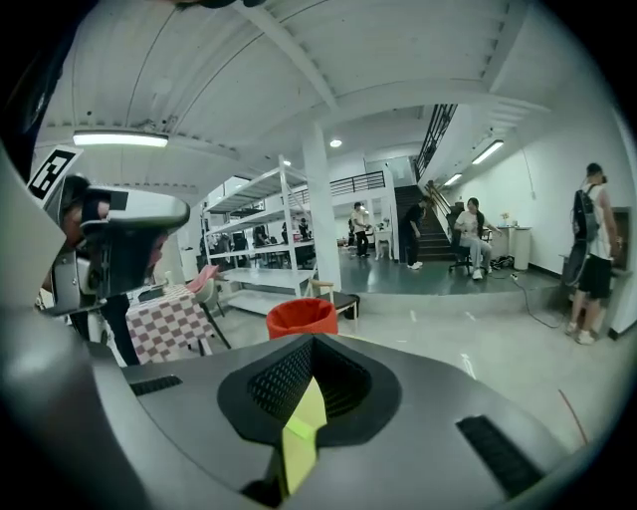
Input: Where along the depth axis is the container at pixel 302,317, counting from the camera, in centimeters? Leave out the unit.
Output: 43.9
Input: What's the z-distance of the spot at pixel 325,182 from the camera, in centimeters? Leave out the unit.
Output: 172.6
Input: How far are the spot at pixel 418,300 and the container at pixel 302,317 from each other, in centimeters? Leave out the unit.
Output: 168.0
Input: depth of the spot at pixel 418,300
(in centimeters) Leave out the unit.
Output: 151.9
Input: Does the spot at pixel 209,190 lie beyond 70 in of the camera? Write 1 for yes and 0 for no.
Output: 1
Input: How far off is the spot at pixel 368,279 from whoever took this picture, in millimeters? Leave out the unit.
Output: 2290
